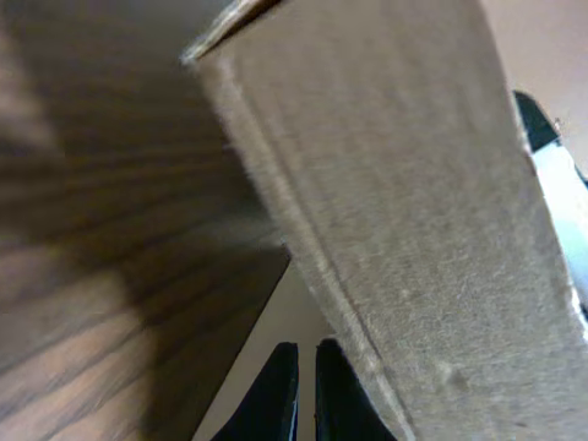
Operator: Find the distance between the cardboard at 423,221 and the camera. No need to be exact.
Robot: about 7 cm
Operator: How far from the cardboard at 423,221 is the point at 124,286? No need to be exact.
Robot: about 9 cm
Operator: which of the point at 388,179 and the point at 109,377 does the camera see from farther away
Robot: the point at 109,377
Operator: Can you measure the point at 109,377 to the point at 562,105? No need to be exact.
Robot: about 94 cm
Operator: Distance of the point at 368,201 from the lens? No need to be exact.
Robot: about 7 cm
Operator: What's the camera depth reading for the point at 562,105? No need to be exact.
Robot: about 79 cm
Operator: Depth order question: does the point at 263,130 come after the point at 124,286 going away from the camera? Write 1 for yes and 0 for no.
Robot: 0
